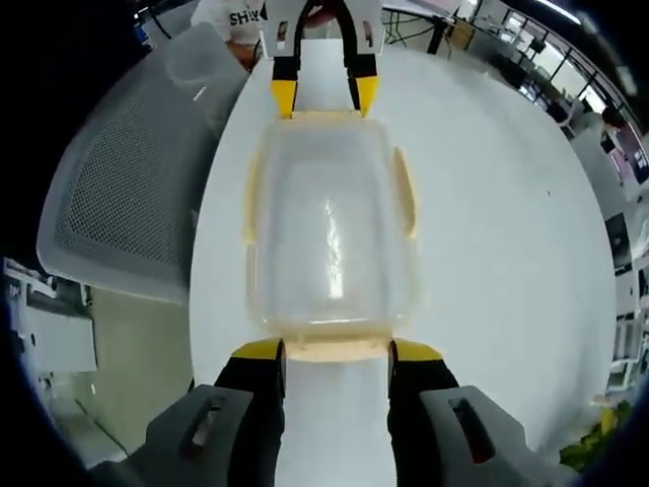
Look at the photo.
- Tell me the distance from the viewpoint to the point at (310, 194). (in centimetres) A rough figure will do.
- 21 centimetres
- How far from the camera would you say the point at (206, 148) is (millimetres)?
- 258 millimetres
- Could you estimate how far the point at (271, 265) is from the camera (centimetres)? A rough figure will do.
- 19 centimetres
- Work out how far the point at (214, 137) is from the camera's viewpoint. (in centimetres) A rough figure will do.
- 27 centimetres
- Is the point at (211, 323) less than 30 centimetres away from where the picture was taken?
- yes
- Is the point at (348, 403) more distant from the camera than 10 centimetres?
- yes
